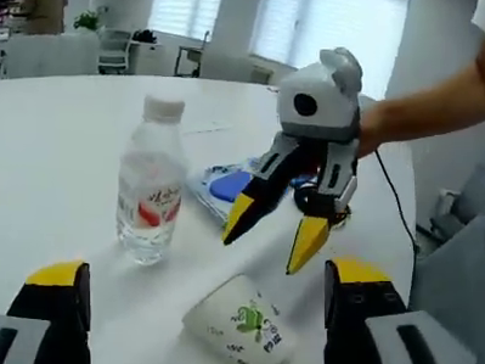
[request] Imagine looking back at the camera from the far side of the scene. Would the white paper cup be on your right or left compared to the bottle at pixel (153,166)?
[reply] Left.
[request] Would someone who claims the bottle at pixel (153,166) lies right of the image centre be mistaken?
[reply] Yes.
